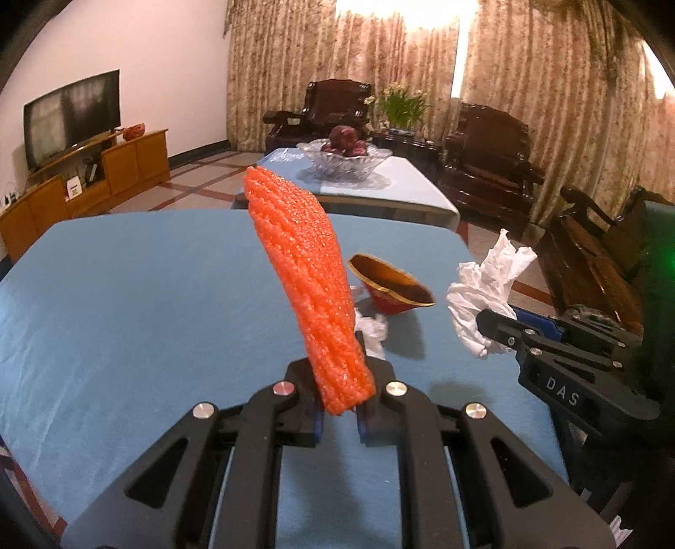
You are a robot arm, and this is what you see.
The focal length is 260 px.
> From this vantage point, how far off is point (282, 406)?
around 0.2 feet
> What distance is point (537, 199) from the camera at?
around 6.7 feet
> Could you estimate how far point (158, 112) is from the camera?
around 6.7 feet
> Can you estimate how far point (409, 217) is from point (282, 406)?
around 2.0 feet
